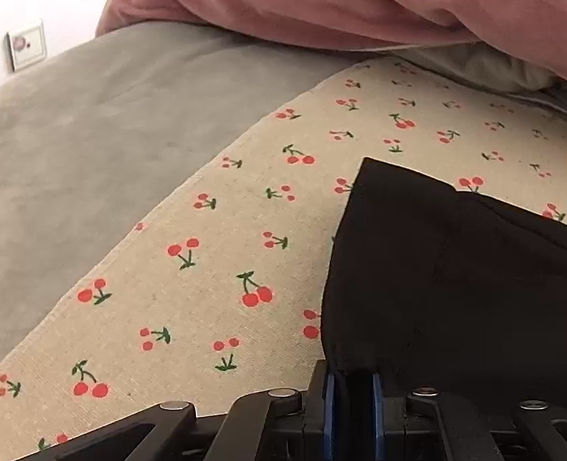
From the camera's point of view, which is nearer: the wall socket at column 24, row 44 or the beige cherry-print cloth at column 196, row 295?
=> the beige cherry-print cloth
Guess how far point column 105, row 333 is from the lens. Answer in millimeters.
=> ~182 millimetres
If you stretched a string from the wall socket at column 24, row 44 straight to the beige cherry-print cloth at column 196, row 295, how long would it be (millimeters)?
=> ~916 millimetres
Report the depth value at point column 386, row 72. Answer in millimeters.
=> ~336 millimetres
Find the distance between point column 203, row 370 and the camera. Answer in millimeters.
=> ~172 millimetres
